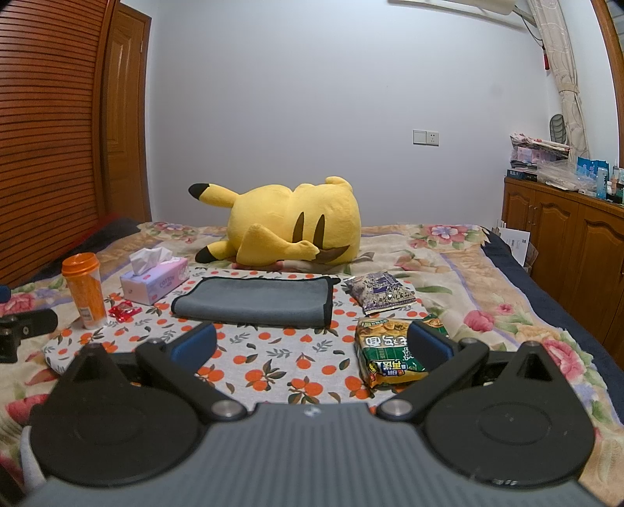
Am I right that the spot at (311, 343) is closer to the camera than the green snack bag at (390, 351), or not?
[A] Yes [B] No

[B]

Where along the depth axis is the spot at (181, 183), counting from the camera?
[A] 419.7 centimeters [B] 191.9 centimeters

[B]

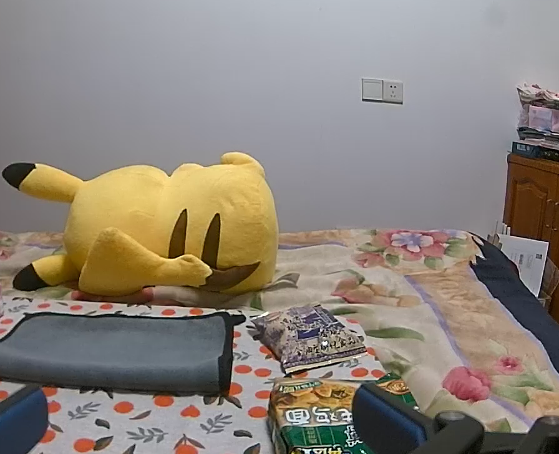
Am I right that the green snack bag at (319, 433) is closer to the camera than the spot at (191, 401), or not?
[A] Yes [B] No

[A]

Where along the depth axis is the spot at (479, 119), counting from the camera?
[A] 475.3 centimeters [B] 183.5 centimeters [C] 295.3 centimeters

[B]

